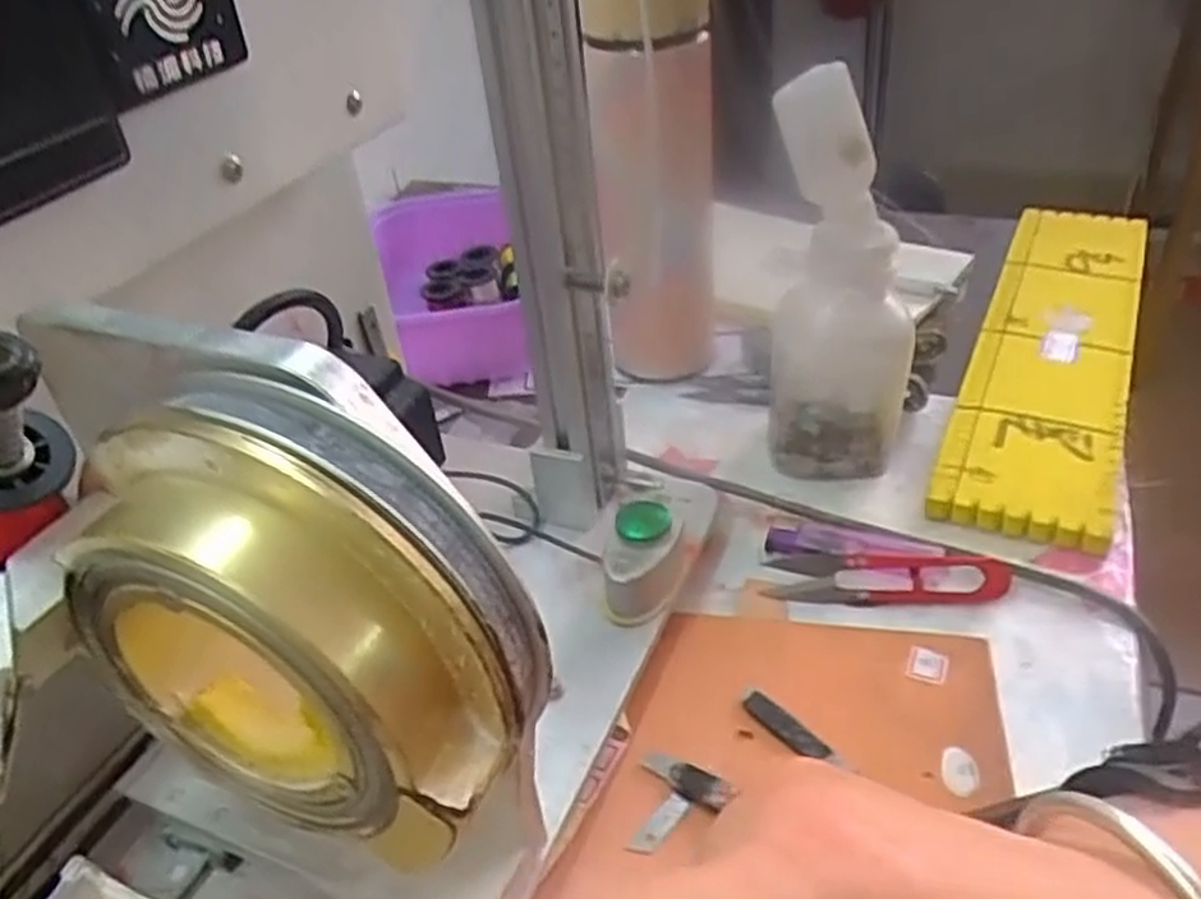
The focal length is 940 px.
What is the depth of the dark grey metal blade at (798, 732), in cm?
35.7
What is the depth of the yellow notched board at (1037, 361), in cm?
54.9
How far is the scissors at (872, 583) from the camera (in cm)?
40.4
